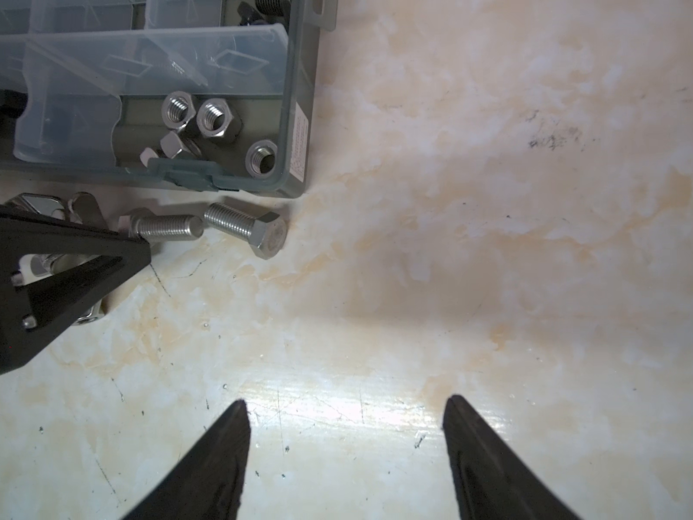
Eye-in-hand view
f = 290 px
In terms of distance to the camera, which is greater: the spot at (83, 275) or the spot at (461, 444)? spot at (83, 275)
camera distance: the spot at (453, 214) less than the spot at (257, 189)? no
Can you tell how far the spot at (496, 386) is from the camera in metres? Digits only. 0.166
